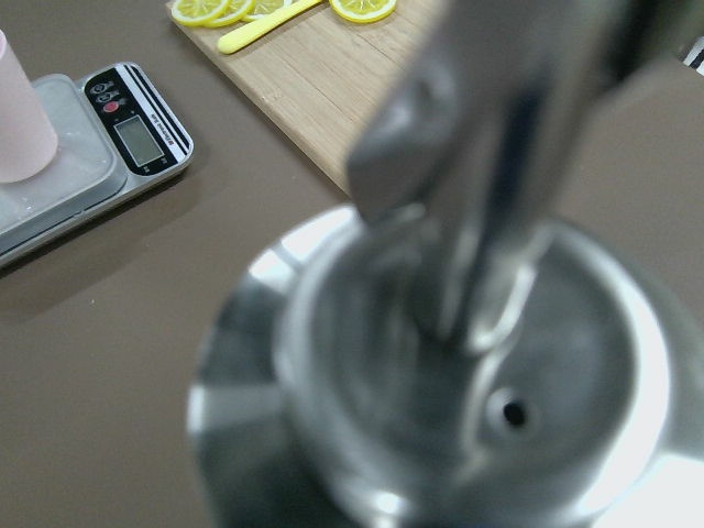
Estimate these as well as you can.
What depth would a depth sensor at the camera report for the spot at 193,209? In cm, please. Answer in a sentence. I'd estimate 38.3 cm.
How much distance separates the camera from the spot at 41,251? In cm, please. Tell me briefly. Approximately 37.4 cm.
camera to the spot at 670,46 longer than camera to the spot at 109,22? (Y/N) N
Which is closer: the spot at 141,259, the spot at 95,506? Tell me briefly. Looks like the spot at 95,506.
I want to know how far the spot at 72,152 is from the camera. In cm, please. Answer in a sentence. The camera is 37.0 cm from the spot at 72,152.
